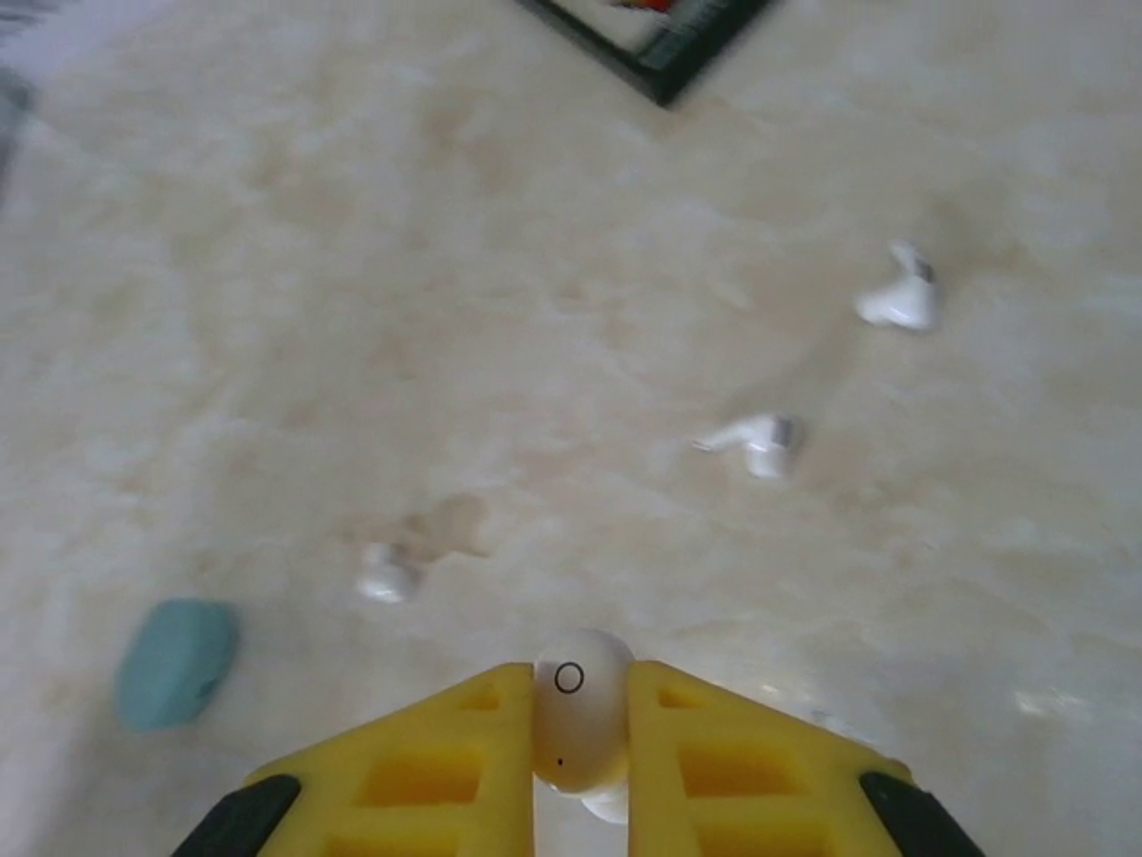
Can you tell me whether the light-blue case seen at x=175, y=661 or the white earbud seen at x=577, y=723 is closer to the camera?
The white earbud, I think.
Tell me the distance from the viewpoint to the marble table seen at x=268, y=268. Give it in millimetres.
Its depth is about 393 millimetres.
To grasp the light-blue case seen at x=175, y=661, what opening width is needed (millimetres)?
roughly 43 millimetres
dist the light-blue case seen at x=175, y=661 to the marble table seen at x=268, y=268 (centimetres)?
I get 21.3 centimetres.
